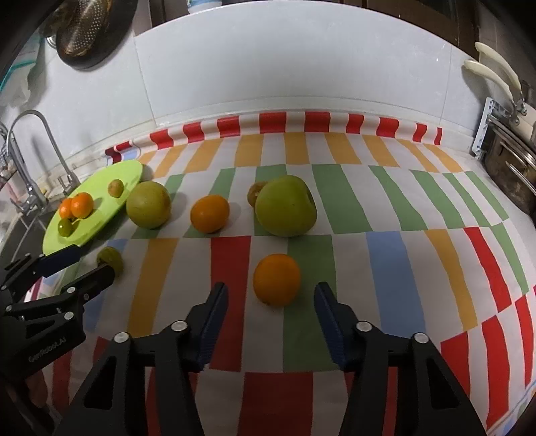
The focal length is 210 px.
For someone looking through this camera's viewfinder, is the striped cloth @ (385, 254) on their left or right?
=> Right.
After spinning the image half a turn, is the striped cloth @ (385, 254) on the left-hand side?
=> Yes.
